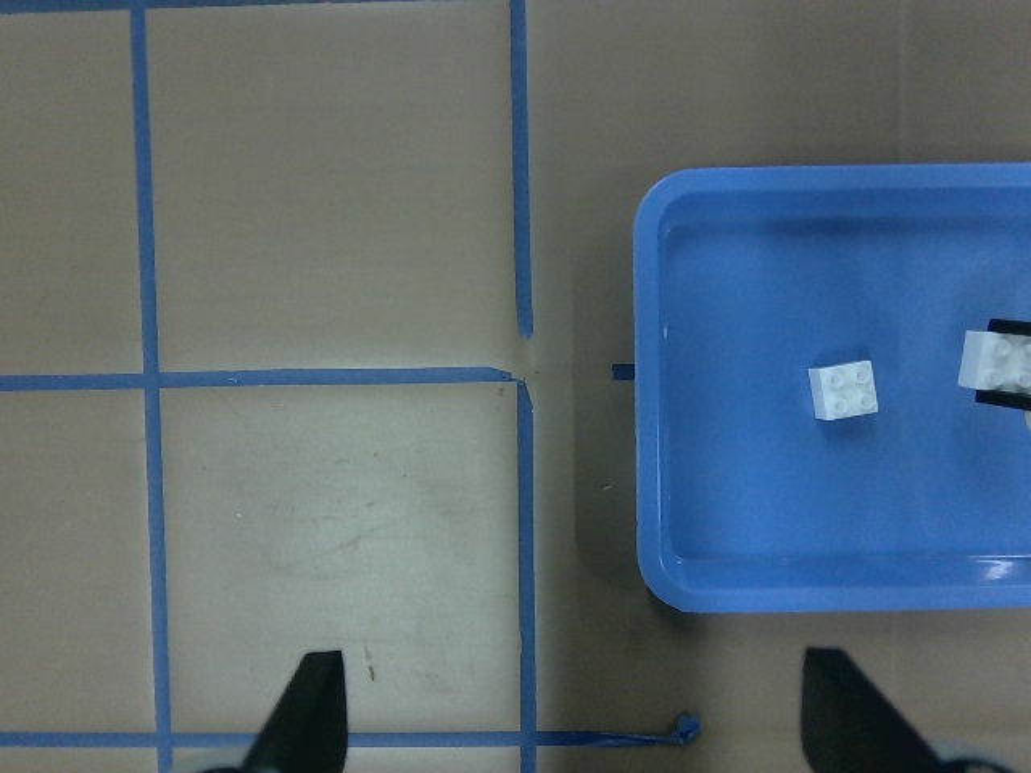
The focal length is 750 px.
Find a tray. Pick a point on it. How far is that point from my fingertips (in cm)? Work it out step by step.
Where the fingertips would meet: at (577, 657), depth ≈ 16.0 cm
Tray: at (782, 272), depth ≈ 47.2 cm
Ahead = object depth − fingertip depth = 47.2 − 16.0 = 31.2 cm
Right of the fingertips ≈ 15.3 cm
Down from the fingertips ≈ -13.1 cm
Distance = √(ahead² + right² + down²) = √(31.2² + 15.3² + (-13.1)²) = 37.1 cm
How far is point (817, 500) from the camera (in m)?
0.479
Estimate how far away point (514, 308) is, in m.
0.479
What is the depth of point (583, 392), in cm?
48.0
